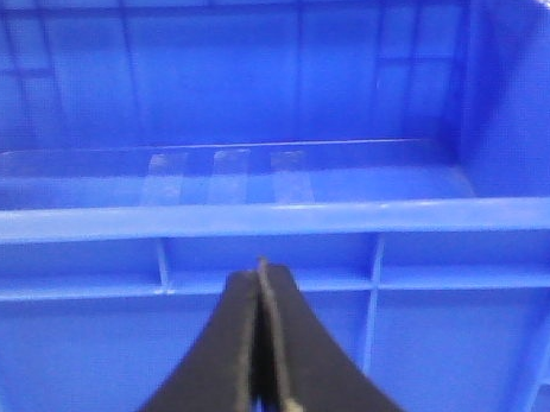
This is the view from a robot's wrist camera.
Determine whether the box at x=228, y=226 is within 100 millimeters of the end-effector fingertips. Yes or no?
Yes.

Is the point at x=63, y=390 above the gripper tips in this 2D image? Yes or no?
No.

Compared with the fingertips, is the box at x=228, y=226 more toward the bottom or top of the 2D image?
Top.

